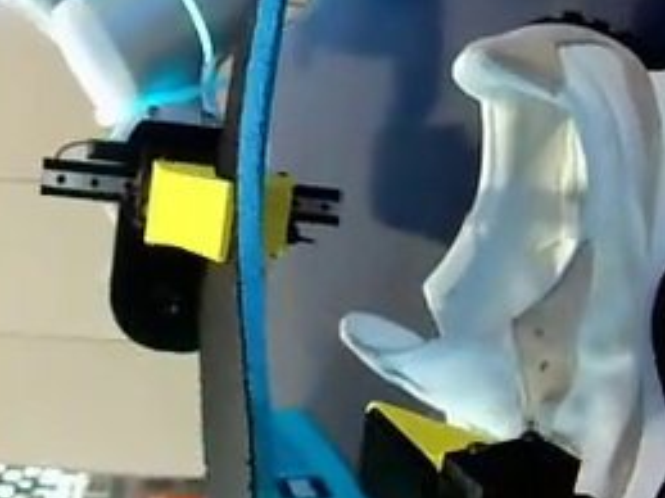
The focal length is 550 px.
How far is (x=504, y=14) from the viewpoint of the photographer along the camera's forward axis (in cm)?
35.8

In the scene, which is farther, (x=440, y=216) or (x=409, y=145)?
(x=409, y=145)

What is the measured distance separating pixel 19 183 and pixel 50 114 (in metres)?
0.333

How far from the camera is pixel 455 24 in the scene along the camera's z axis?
0.423m

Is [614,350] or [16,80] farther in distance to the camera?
[16,80]

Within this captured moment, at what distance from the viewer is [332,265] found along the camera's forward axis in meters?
0.728

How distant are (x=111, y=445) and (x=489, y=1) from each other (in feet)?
8.873

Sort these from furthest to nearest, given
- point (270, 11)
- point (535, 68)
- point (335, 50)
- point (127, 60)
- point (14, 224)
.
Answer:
point (14, 224), point (335, 50), point (127, 60), point (535, 68), point (270, 11)

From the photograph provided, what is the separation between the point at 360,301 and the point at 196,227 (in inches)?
19.24

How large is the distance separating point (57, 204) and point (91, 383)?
35.39 inches

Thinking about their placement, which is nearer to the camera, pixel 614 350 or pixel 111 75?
pixel 614 350

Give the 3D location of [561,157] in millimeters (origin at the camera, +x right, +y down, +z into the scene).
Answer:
(118, -42, 254)

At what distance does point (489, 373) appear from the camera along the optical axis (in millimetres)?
187

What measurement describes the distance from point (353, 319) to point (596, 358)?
10.6cm

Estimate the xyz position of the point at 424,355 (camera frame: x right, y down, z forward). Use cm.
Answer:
(3.3, 3.6, 18.4)

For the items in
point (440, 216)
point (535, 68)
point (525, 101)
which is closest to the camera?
point (535, 68)

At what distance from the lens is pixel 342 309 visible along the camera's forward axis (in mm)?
689

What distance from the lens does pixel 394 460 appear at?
0.101 meters

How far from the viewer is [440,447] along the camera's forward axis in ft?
0.300

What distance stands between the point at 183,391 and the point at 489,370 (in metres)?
2.548

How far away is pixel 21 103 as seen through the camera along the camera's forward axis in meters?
1.898

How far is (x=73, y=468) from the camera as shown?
2443mm

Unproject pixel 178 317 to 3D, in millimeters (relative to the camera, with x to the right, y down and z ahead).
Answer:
(-74, 34, 255)
